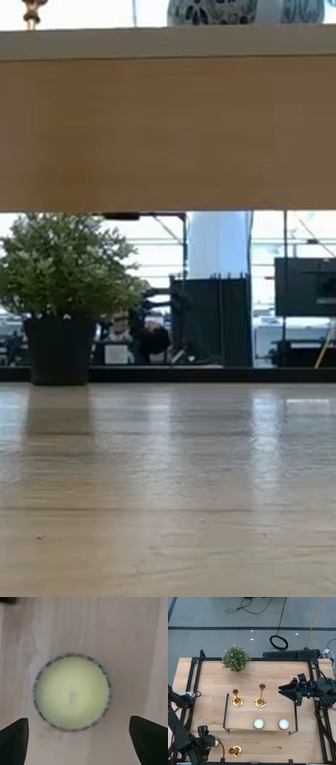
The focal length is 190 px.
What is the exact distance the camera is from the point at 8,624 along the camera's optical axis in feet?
0.57

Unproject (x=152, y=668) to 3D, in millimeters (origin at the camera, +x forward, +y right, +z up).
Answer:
(182, 61, 11)

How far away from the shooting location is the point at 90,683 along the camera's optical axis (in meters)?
0.15

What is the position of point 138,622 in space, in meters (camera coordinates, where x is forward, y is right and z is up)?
(0.179, 0.047, 0.052)

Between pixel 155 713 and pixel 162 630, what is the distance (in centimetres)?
7.5

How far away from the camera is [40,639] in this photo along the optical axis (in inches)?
6.95

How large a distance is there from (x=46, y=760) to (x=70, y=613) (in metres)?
0.14

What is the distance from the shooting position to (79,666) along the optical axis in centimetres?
14.5

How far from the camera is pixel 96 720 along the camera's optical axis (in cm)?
15.6

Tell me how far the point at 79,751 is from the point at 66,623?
0.12 meters

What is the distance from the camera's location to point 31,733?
0.18 metres

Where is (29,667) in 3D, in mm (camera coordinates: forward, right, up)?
(177, -52, 13)

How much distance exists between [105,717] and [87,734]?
0.02 meters

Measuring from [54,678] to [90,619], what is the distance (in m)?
0.07

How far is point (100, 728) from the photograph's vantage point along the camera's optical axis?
0.599 feet

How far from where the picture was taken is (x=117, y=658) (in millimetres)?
180

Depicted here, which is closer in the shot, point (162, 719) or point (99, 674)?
point (99, 674)

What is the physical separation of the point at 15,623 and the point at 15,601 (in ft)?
0.06

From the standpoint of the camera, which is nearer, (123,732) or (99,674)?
(99,674)

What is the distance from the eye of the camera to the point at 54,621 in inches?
6.94

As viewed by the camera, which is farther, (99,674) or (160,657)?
(160,657)
